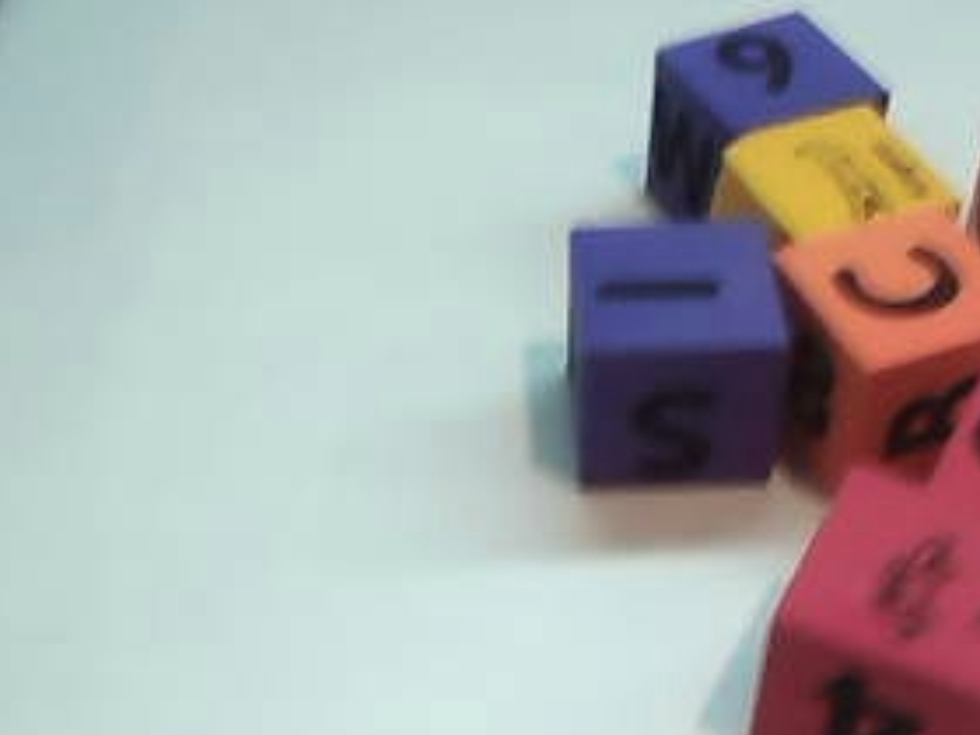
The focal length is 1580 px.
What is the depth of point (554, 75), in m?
0.549
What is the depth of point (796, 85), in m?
0.457
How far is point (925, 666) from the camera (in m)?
0.315
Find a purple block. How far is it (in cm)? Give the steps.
Position in the image: (677, 358)
Edges: (680, 225), (680, 481)
Size in the image = 481 - 225 = 256 px
Actual size ~ 6.5 cm
Depth = focal length * actual size / size in the image = 1580 * 6.5 / 256 = 40.1 cm
